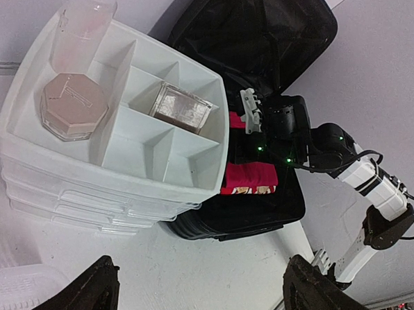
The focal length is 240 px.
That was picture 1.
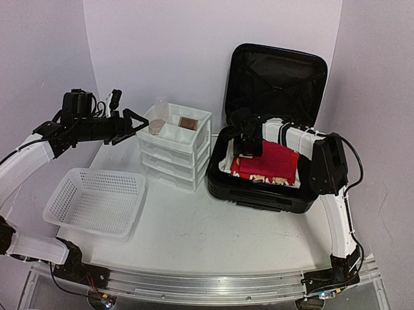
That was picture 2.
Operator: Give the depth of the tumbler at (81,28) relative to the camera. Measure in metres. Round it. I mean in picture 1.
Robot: About 0.18 metres.
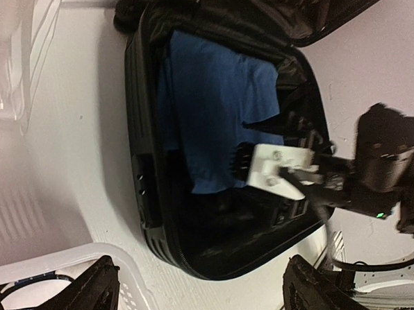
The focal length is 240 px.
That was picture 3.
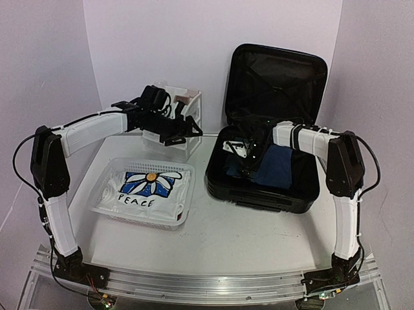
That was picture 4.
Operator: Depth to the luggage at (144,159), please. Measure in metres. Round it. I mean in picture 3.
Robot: About 0.24 metres.
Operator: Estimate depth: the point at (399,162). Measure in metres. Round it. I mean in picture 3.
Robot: About 0.14 metres.
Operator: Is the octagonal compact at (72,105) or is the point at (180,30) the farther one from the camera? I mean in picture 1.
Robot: The point at (180,30).
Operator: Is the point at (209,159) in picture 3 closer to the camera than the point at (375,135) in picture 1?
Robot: Yes.
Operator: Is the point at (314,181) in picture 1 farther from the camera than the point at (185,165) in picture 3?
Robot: Yes.
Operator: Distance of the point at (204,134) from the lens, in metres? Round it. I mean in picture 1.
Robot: About 0.29 metres.
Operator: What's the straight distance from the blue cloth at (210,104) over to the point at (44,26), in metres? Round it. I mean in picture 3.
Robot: About 0.28 metres.
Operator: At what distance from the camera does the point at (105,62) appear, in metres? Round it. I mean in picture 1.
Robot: About 0.26 metres.
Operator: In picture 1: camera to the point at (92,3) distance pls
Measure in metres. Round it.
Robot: About 0.17 metres.
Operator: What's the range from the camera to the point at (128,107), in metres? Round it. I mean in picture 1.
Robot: About 0.26 metres.
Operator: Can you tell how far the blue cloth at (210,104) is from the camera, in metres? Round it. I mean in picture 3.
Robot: About 0.34 metres.
